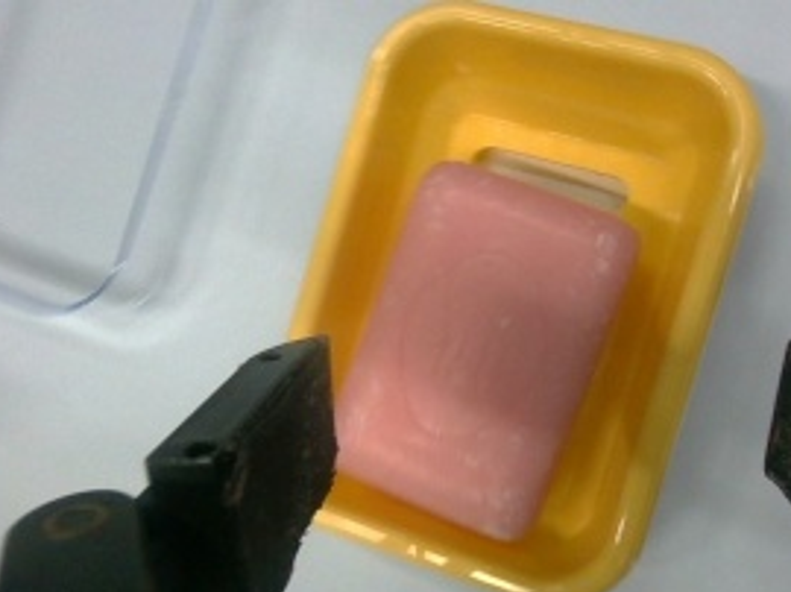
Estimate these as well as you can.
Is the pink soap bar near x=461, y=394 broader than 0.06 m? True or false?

false

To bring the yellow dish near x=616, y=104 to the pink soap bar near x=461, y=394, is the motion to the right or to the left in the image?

left

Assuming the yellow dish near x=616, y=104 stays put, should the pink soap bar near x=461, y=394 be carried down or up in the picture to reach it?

up

